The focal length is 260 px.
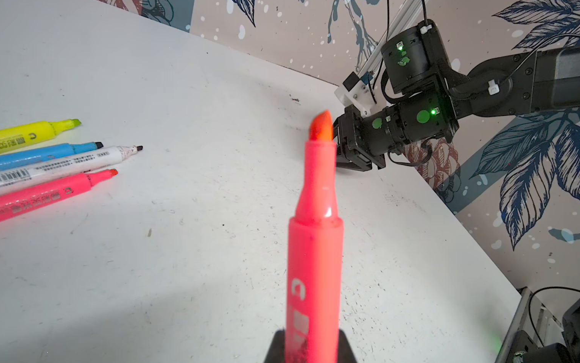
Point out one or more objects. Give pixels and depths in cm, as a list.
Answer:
- slim neon pink-red marker pen [316,256]: 6.2 cm

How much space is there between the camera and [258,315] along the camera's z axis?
232 millimetres

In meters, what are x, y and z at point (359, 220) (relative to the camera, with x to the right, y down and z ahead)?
(0.113, 0.060, 0.407)

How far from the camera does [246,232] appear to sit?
28.6 cm

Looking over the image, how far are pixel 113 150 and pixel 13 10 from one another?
242 mm

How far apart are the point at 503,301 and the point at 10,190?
71.9 centimetres

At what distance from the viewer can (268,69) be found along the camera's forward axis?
625 millimetres

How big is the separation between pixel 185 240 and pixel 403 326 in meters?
0.275

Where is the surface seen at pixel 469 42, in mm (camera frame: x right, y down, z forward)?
(469, -335, 651)

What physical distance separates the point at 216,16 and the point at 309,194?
63.9cm

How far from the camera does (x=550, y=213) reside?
1.743 ft

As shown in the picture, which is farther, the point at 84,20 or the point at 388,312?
the point at 84,20

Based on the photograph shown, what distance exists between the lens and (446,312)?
36.3 centimetres

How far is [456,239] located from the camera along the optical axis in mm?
544

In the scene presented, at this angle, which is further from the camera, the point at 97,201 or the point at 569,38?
the point at 569,38

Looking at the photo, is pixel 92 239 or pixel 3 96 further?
pixel 3 96

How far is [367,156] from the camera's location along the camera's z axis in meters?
0.375

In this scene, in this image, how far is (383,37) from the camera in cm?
82.1
